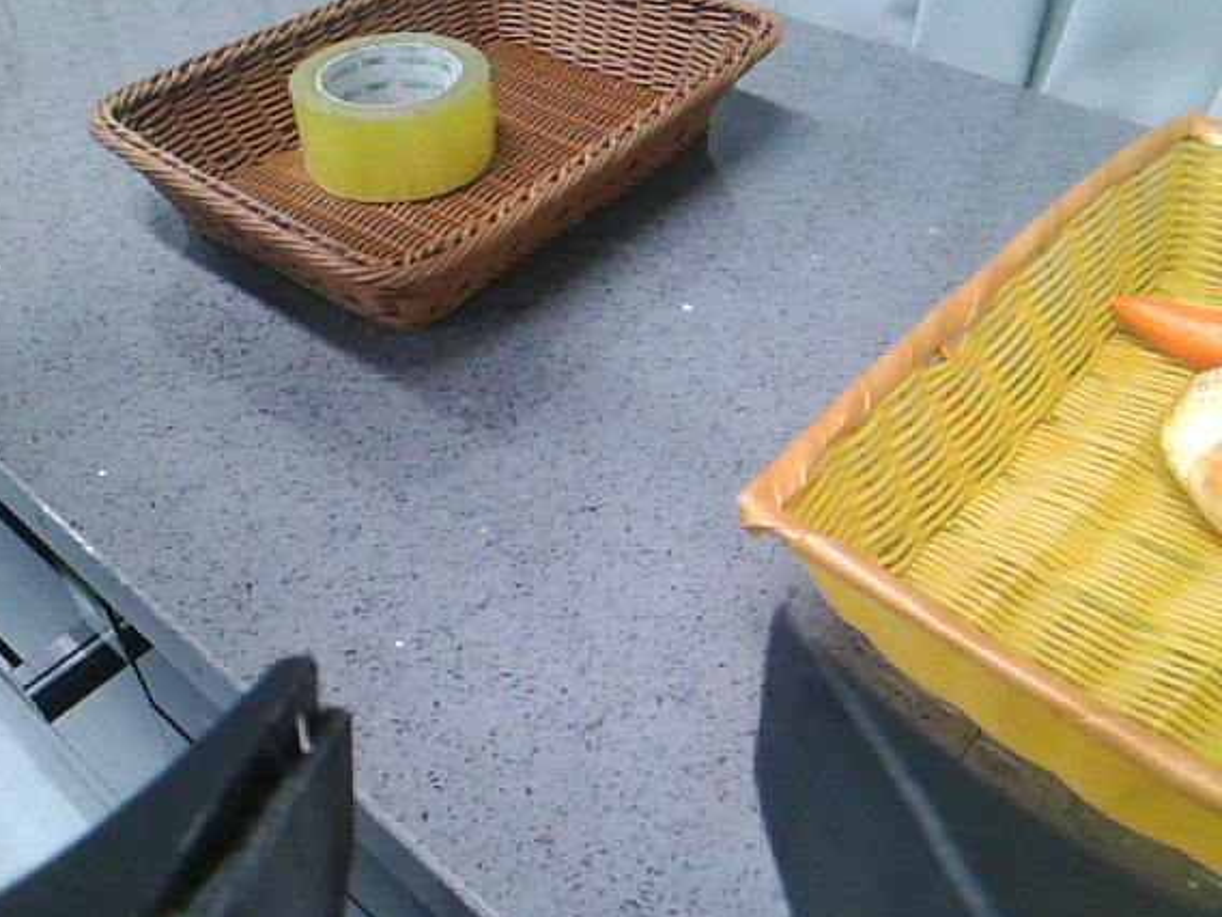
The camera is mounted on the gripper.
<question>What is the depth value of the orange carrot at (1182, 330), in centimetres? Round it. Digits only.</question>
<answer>47</answer>
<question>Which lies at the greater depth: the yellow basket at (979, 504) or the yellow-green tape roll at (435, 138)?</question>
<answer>yellow-green tape roll</answer>
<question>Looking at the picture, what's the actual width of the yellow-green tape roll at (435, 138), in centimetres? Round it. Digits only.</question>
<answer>10</answer>
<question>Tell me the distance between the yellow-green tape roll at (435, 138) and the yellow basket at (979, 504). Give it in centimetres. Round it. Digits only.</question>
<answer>33</answer>
